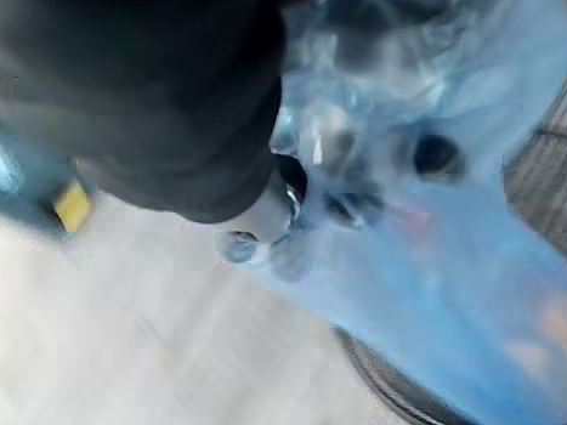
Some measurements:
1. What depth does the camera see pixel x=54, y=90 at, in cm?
Roughly 6.0 centimeters.
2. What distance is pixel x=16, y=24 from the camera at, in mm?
Roughly 53 millimeters.
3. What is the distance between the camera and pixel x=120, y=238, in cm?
Roughly 84.6 centimeters.
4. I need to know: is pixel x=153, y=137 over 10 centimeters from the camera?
No.
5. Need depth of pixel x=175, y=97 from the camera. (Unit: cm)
Roughly 7.3 centimeters.
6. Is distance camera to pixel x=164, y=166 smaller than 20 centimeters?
Yes.
